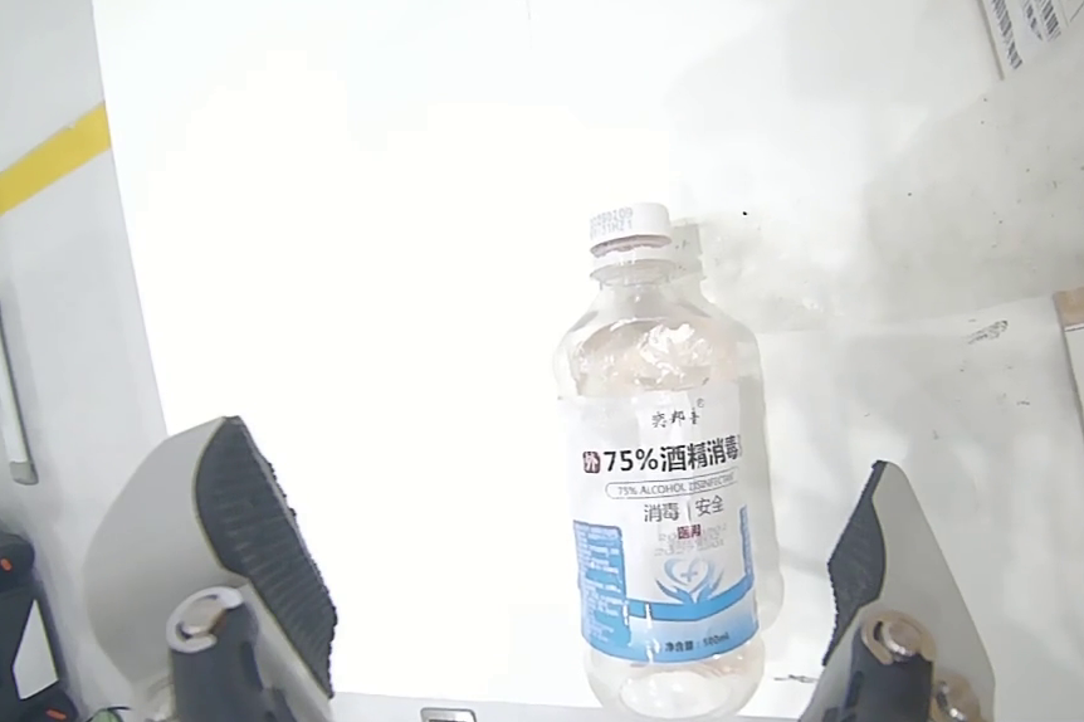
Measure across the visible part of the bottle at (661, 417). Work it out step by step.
Physical size ≈ 17.3 cm
Edge pixels: (645, 204), (684, 719)
Size in the image = √((684 - 645)² + (719 - 204)²) = 516 px
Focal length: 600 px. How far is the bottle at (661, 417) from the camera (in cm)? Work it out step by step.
Distance = focal length · physical size / size in the image = 600 · 17.3 / 516 = 20.1 cm
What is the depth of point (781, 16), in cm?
21.2
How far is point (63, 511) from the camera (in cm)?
138.8
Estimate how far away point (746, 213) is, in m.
0.227
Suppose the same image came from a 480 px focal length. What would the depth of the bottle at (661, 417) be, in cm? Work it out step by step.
Distance = focal length · physical size / size in the image = 480 · 17.3 / 516 = 16.1 cm
